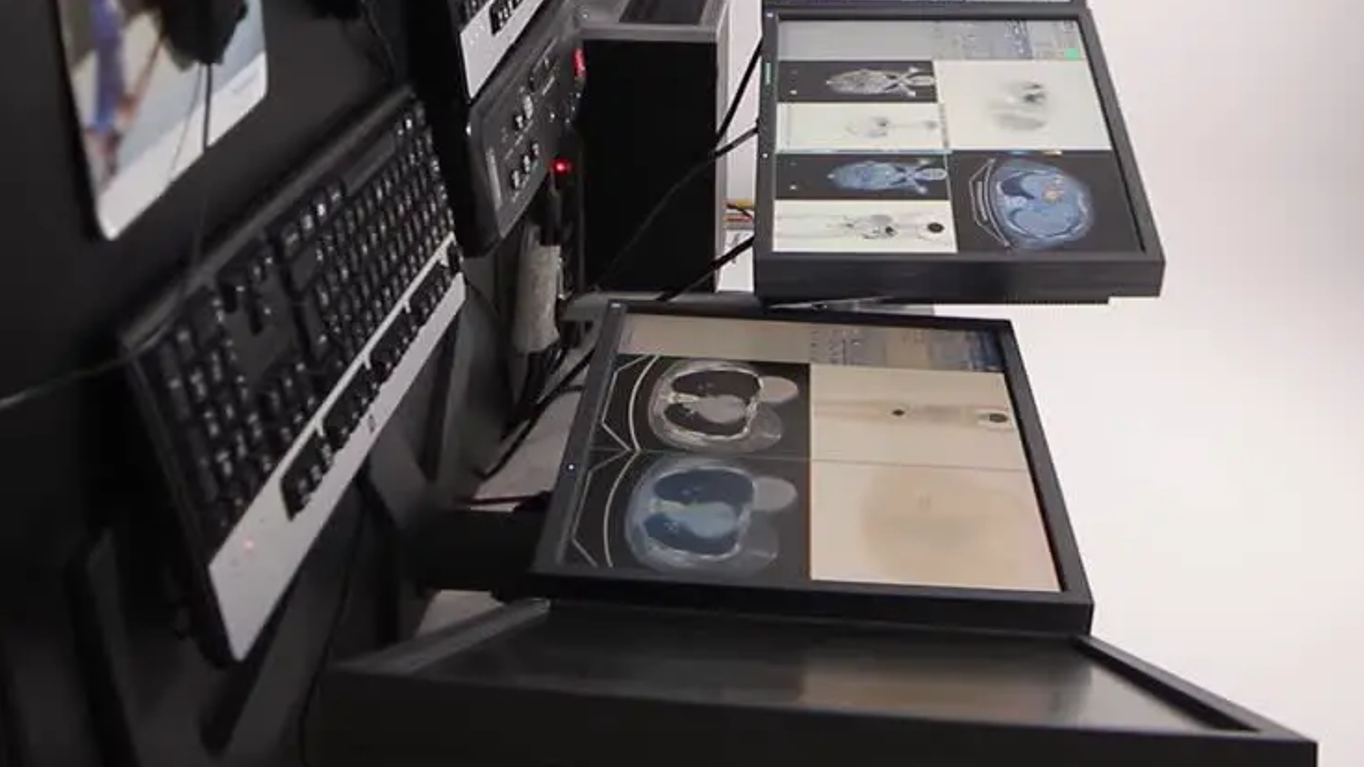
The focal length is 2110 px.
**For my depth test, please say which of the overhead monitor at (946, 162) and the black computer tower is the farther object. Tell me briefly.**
The black computer tower is further.

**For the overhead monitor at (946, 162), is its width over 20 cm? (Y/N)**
Y

